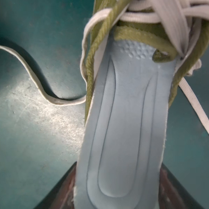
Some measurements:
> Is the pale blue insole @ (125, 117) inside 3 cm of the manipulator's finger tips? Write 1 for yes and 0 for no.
0
